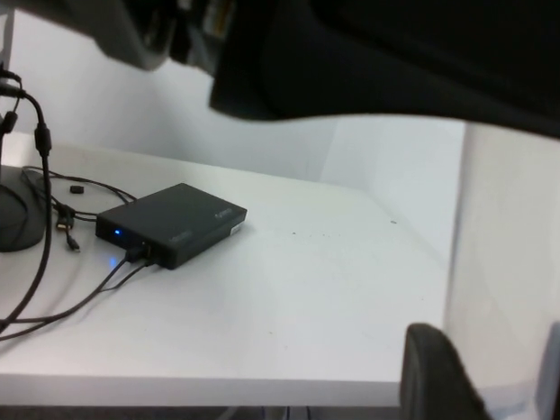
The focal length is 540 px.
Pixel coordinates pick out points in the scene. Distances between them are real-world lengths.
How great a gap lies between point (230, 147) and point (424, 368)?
1092 mm

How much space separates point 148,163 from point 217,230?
319 mm

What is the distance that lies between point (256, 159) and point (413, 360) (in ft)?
3.640

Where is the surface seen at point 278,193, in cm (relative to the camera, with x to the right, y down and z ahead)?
(-0.3, -3.2, 103.2)

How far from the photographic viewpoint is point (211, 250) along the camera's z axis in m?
0.743

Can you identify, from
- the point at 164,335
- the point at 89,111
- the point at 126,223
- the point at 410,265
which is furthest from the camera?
the point at 89,111

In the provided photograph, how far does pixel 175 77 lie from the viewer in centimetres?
106.2

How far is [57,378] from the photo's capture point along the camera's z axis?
46.4 cm

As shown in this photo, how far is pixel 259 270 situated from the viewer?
0.728m

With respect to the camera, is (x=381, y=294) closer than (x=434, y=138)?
Yes

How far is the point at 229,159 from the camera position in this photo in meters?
1.174

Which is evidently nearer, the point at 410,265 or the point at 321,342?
the point at 321,342

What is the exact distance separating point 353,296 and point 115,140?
0.597 m

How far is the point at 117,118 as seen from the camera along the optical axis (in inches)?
41.53

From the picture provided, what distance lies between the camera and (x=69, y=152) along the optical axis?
944mm

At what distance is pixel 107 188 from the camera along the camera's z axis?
0.846 meters

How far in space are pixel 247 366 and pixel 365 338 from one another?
0.173m

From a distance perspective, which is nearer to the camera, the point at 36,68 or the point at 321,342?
the point at 321,342

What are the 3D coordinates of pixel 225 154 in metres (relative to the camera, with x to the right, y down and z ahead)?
(-0.117, -0.119, 1.167)

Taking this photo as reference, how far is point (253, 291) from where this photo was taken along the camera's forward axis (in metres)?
0.675

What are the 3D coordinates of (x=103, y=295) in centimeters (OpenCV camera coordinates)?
(-19.0, 9.1, 58.4)

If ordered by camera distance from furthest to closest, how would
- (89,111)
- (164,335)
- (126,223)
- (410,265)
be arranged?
(89,111)
(410,265)
(126,223)
(164,335)

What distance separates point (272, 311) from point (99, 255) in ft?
0.717
